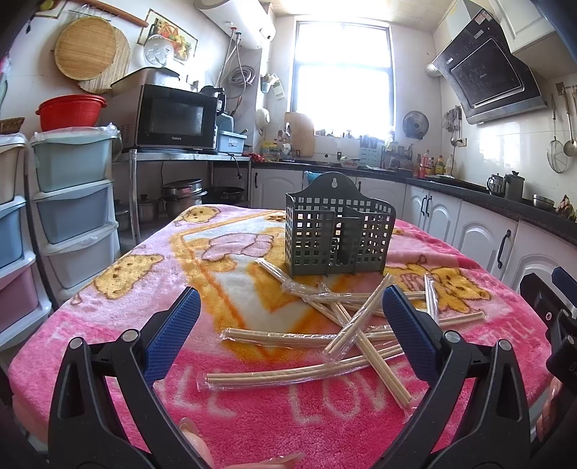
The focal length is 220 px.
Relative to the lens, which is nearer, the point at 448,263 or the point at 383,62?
the point at 448,263

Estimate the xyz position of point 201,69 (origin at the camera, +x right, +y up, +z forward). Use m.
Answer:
(-0.682, 1.269, 1.321)

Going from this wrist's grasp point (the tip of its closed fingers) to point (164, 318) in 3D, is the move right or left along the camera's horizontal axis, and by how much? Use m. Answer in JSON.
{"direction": "left", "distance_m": 0.050}

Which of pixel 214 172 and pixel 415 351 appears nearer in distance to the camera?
pixel 415 351

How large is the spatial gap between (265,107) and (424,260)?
2181 mm

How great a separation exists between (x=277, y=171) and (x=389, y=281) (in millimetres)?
1518

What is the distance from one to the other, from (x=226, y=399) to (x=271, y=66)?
266.2cm

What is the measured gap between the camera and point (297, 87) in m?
2.10

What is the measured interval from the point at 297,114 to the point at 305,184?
91.1cm

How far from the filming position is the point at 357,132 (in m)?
2.06

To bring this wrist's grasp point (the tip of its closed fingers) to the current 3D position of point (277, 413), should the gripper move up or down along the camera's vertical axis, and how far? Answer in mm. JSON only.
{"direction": "down", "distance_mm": 103}

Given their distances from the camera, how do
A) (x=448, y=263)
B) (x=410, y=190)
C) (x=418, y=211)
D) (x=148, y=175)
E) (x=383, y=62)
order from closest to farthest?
(x=448, y=263) < (x=148, y=175) < (x=418, y=211) < (x=410, y=190) < (x=383, y=62)

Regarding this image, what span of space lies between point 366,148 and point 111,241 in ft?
7.08

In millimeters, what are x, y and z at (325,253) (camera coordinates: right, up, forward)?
(58, -35, 340)

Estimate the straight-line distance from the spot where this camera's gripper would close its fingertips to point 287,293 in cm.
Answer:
16.6

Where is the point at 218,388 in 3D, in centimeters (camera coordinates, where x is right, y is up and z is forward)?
(-5.7, -12.9, 14.1)

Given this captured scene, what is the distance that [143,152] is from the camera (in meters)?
0.66

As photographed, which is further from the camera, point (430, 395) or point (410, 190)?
point (410, 190)

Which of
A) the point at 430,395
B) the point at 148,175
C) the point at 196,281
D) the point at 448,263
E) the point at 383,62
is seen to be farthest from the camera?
the point at 383,62

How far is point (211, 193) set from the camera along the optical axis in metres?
1.56

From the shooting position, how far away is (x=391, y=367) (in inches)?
6.59

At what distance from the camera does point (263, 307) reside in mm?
262

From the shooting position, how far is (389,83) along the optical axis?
1.86 metres

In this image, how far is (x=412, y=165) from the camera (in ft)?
6.06

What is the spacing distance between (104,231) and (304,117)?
80.67 inches

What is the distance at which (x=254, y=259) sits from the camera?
0.40 m

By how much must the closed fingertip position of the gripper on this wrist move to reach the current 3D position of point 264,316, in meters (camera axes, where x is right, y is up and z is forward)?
(-0.027, -0.066, 0.115)
